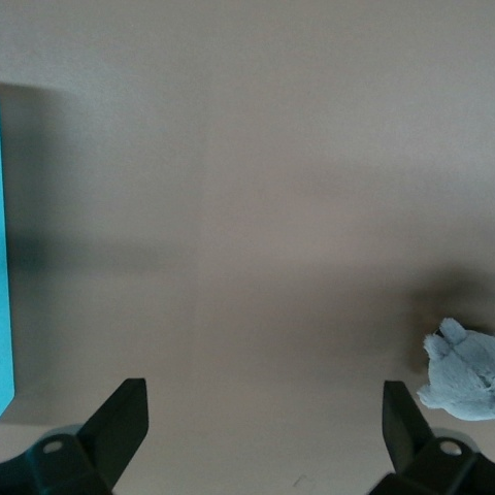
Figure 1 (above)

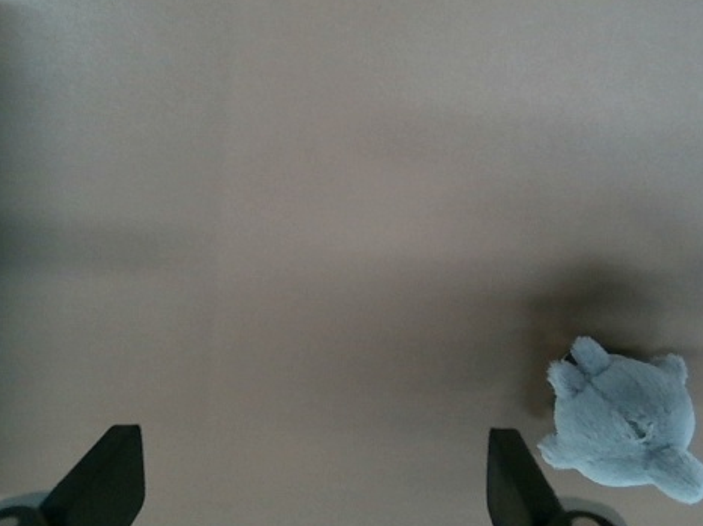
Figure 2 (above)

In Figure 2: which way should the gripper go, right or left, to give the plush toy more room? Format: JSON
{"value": "left"}
